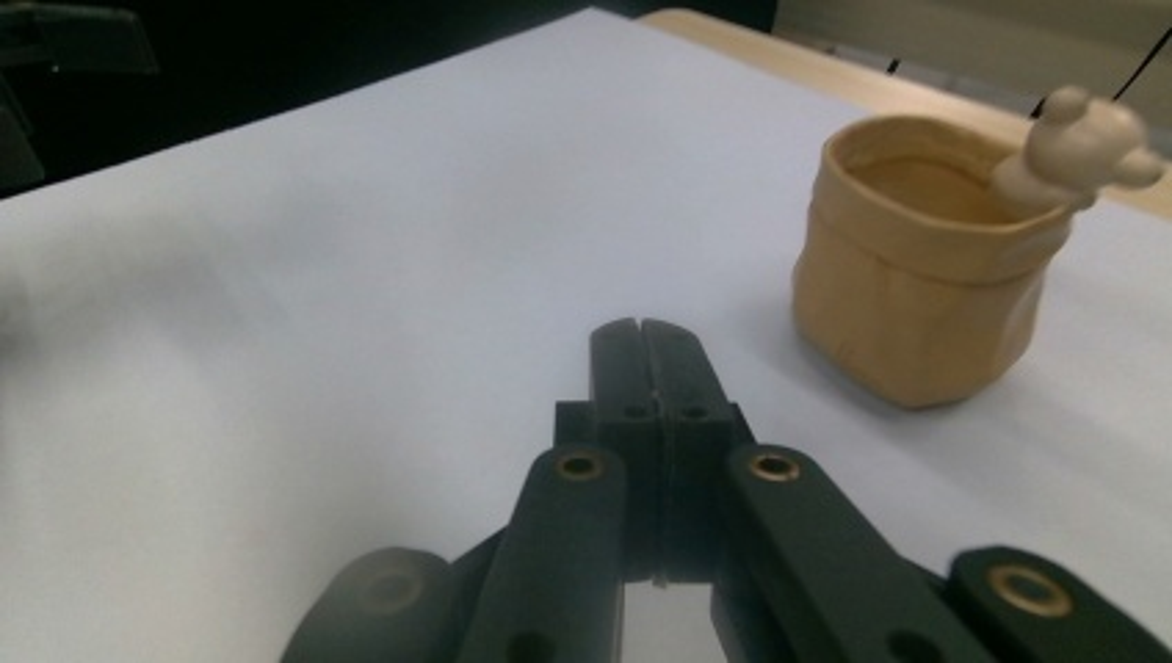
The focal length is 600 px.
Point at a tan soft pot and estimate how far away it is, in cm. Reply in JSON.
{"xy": [921, 266], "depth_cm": 18.2}
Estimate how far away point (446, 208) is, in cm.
34.1
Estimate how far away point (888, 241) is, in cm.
18.6
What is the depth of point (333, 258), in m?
0.318
